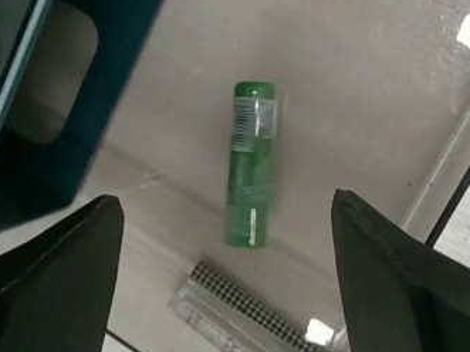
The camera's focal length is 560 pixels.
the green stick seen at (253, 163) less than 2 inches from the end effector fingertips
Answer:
no
